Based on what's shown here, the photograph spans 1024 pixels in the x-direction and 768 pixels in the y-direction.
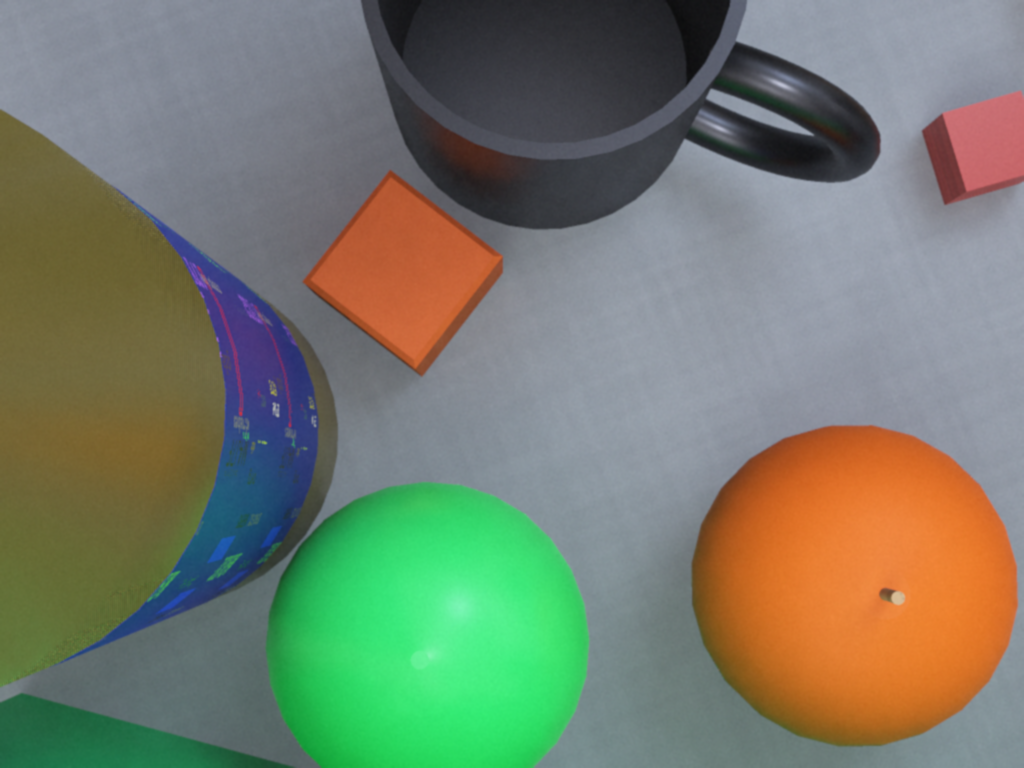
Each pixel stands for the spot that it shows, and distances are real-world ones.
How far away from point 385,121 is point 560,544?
0.348 feet

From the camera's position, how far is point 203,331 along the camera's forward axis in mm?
215

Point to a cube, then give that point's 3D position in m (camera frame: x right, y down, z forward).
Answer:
(405, 273), at (-0.023, -0.023, 0.346)

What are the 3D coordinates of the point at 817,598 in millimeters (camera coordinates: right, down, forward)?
(59, 41, 313)

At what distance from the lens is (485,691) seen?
308 mm

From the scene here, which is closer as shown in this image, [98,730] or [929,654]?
[929,654]

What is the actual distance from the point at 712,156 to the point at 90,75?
5.75 inches

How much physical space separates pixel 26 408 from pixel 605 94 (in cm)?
23.2

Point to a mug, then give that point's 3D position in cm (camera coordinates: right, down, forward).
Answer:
(596, 94), at (1.9, -6.7, 37.5)

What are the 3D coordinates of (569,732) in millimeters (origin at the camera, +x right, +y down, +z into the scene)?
(13, 79, 370)

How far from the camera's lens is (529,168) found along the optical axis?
0.998 ft

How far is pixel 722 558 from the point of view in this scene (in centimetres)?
32.7

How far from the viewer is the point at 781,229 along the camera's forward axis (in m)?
0.377

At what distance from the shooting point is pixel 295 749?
370 millimetres

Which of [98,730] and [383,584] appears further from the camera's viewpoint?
[98,730]

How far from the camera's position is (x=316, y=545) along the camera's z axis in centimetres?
32.5

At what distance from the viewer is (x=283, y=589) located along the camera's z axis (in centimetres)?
32.6

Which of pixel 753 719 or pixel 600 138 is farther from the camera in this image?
pixel 753 719

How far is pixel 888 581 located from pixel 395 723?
0.321 feet
